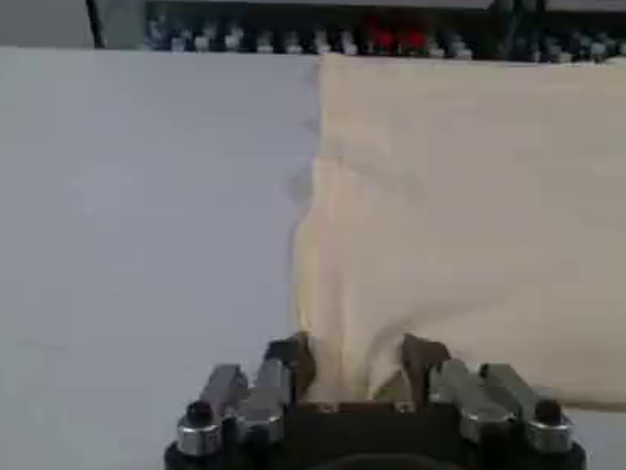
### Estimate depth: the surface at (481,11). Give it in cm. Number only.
125.2

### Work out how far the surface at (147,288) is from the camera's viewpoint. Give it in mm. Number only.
257

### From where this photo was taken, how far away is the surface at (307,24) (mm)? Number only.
1253

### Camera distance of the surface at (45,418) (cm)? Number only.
20.5

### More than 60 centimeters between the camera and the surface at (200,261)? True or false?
False.

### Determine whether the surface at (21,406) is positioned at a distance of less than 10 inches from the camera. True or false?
True.

